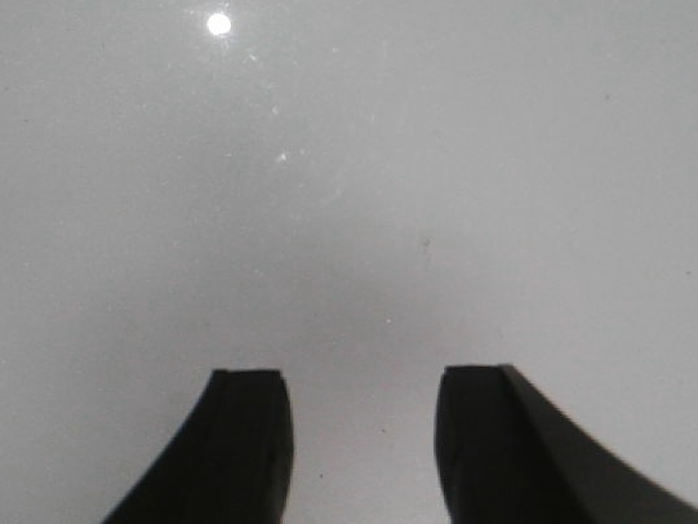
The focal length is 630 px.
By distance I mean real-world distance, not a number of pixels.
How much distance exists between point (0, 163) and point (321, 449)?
17.2 centimetres

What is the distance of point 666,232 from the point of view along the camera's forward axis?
0.876ft

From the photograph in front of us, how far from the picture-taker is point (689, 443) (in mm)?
250

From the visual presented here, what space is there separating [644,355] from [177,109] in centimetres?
21.6

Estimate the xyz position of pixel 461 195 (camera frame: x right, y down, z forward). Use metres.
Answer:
(0.047, -0.028, 0.266)

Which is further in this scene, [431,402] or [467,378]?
[431,402]

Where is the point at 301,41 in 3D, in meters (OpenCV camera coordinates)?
(-0.021, -0.096, 0.277)

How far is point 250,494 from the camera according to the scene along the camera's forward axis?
0.264ft

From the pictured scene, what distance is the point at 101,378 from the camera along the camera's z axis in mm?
243

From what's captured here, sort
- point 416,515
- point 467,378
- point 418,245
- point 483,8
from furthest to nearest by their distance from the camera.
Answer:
point 483,8 → point 418,245 → point 416,515 → point 467,378

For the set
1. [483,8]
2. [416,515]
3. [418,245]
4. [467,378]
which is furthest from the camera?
[483,8]

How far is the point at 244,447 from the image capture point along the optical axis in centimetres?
9.0

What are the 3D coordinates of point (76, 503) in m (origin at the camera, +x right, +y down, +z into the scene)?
(-0.098, 0.087, 0.233)

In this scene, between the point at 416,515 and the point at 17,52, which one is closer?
the point at 416,515

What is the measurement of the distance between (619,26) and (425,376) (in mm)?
181

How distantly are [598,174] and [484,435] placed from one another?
0.207 meters

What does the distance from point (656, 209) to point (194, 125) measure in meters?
0.198

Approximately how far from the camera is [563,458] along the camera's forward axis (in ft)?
0.269

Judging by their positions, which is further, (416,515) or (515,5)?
(515,5)

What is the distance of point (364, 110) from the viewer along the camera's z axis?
272 mm

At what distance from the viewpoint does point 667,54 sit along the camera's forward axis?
0.285 meters

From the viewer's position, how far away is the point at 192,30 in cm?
27.5

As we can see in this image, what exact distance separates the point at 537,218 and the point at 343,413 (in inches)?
4.43
